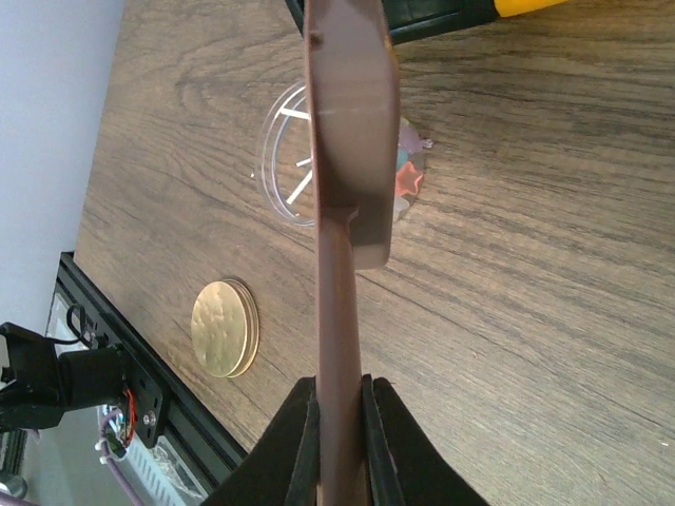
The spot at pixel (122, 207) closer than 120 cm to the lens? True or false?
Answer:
true
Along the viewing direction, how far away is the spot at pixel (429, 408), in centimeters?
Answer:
23.6 cm
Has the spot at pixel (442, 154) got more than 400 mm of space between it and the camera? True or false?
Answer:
false
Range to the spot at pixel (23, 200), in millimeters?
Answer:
602 mm
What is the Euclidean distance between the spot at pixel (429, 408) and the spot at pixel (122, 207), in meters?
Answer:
0.460 m
